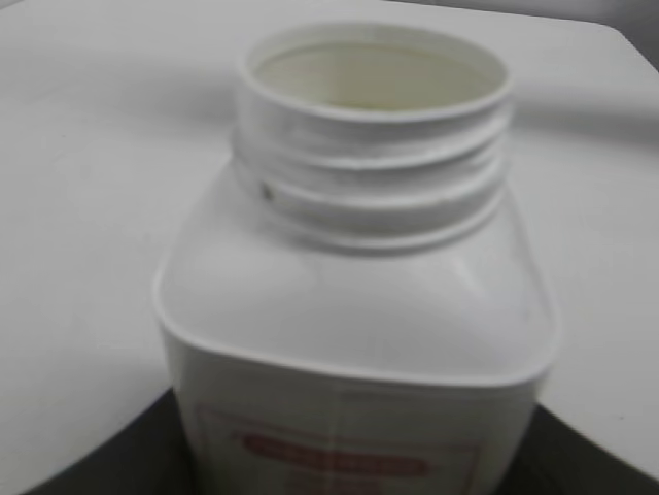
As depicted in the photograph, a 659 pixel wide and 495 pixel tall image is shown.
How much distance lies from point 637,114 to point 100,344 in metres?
0.354

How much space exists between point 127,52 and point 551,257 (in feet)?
1.012

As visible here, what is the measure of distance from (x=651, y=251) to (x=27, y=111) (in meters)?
0.321

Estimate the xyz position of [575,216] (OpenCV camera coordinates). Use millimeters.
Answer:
(119, -7, 247)

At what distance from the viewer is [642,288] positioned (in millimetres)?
207

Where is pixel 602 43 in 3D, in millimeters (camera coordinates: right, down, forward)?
(248, -170, 465)

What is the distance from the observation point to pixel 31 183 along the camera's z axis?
0.226 m

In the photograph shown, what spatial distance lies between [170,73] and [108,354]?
0.756 ft

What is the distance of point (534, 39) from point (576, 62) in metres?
0.057

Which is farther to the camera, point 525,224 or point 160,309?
point 525,224

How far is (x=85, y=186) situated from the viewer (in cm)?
22.6

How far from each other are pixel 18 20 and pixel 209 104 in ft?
0.718

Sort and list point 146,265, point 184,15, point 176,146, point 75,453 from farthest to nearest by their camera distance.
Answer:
point 184,15, point 176,146, point 146,265, point 75,453

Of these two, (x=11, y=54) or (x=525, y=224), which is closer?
(x=525, y=224)

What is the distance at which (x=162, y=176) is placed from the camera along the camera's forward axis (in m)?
0.237

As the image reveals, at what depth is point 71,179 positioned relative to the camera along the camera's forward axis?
23.0cm

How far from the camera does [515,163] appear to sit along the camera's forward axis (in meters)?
0.286

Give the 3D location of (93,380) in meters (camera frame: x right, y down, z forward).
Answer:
(-0.069, 0.043, 0.148)

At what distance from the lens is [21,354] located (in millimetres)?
154

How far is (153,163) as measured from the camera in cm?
24.5

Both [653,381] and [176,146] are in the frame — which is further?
[176,146]

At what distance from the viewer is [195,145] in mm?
261

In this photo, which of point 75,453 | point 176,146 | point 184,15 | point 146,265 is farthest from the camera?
point 184,15
